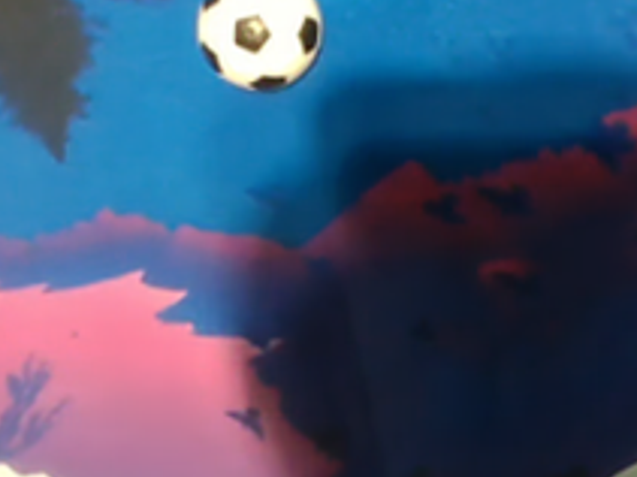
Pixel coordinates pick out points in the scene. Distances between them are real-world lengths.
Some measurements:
Q: how far between point 40,128 and point 92,113
A: 1.6 cm
Q: Work out how far point 92,113 is from the camera's viewpoint.
A: 41.0 cm
Q: Checking: how far is point 246,264 from my camera right now?
A: 42.4 cm
Q: Where along the depth axis is point 526,185, counting from the camera?
A: 42.1 cm
Q: Give me the range from the camera to point 40,128.
A: 41.1 cm
